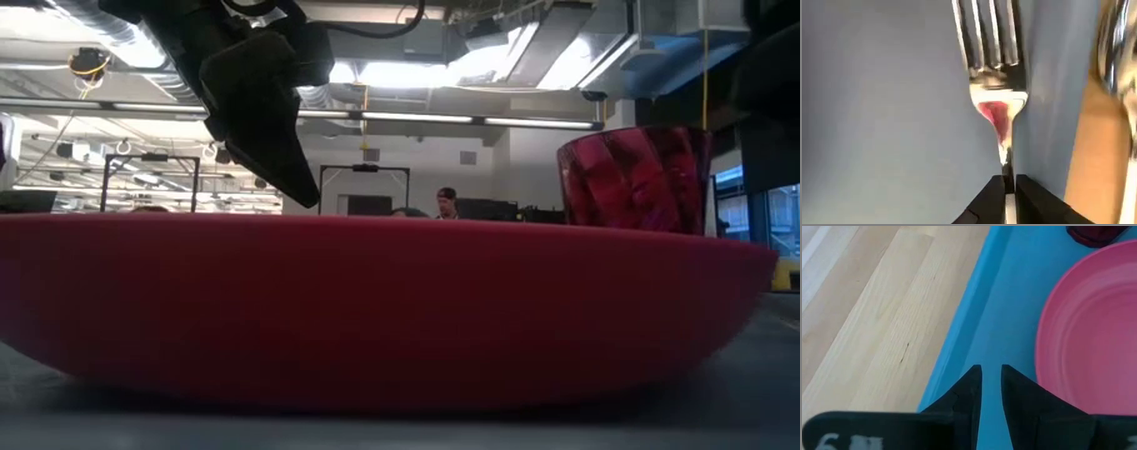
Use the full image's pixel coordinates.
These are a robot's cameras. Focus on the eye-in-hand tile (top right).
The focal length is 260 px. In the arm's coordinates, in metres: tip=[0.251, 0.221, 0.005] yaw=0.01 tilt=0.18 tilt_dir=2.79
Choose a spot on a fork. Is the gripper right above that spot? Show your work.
Fork: pixel (989, 47)
Spot straight below the gripper: (1016, 169)
Error right in the picture ~ -0.011 m
Error up in the picture ~ 0.056 m
Picture right, in the arm's axes = (cos(yaw), sin(yaw)) = (cos(0.01), sin(0.01)) = (1.000, 0.010)
Picture up, in the arm's axes = (-sin(yaw), cos(yaw)) = (-0.010, 1.000)
Move = error right * picture right + error up * picture up = -0.011 * (1.000, 0.010) + 0.056 * (-0.010, 1.000) = (-0.012, 0.056) m
Goal = tip + move = (0.251, 0.221) + (-0.012, 0.056) = (0.239, 0.277) m
Distance to move = sqrt((-0.012)**2 + 0.056**2) = 0.057 m
Lined up (within 0.02 m)? 0.057 >= 0.02, so no
